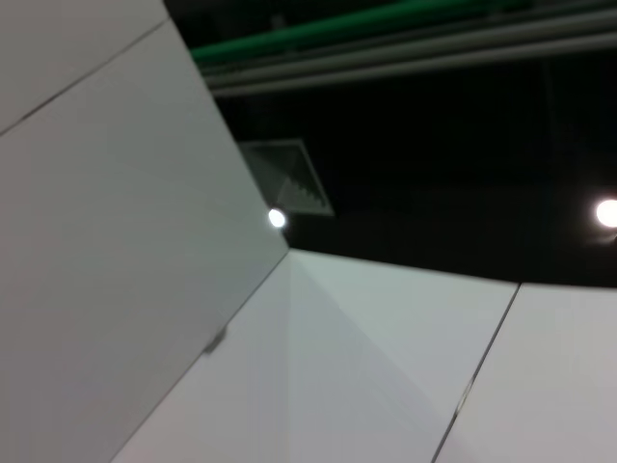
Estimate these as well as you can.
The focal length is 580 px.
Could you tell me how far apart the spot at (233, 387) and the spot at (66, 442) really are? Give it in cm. 22.1
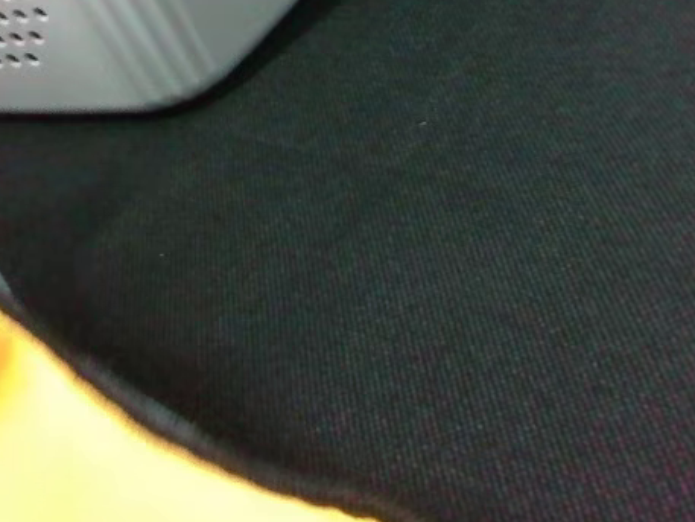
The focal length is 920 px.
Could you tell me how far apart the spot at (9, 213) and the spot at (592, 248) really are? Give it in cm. 23.4
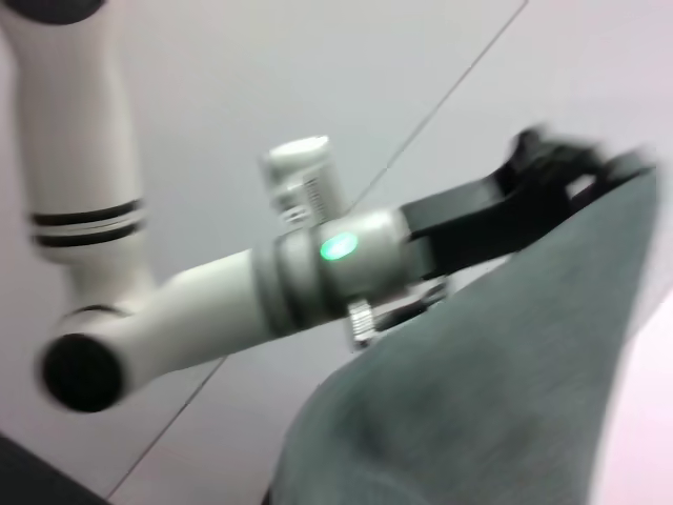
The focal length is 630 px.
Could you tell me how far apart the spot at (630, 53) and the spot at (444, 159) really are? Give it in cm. 28.6
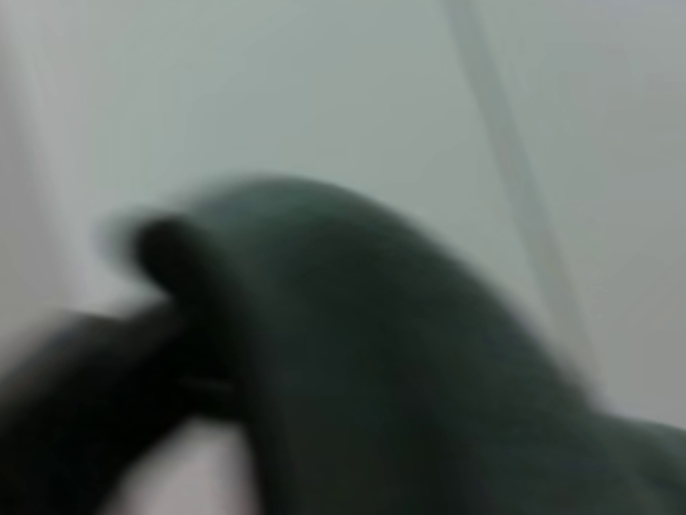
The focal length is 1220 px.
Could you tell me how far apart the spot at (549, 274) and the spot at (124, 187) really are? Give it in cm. 35.1
